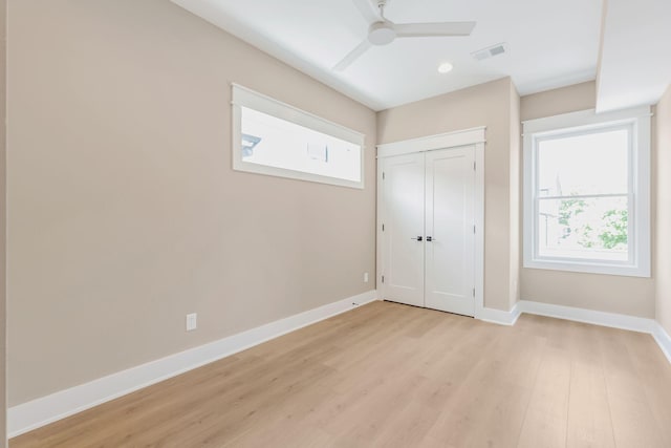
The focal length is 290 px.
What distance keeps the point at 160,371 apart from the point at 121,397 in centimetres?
28

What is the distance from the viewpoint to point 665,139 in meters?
2.98

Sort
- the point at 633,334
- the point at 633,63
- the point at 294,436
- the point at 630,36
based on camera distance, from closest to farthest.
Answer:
the point at 294,436 → the point at 630,36 → the point at 633,63 → the point at 633,334

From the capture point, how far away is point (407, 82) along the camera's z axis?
149 inches

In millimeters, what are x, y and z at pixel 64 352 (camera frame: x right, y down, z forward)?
(-1726, 815, 1876)

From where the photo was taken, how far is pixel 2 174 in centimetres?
58

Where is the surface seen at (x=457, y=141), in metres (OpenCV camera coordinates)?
(1.63, -1.11, 3.94)

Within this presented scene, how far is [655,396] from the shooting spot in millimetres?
2076

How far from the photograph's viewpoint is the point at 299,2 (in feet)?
7.91

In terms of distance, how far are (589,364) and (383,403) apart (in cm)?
197

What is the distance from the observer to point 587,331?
3354mm

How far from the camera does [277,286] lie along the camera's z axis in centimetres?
320

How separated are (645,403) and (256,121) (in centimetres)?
388

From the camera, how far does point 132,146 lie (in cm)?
217

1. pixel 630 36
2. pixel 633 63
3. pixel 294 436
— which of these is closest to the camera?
pixel 294 436

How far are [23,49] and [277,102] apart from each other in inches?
75.2

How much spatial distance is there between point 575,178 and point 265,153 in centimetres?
392

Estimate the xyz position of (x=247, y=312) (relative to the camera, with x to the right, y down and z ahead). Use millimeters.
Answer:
(-865, 871, 2912)

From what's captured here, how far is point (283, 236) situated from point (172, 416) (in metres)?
1.82

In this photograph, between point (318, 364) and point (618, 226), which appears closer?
point (318, 364)

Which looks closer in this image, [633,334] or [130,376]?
[130,376]

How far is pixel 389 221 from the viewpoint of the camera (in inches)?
182

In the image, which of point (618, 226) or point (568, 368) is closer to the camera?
point (568, 368)
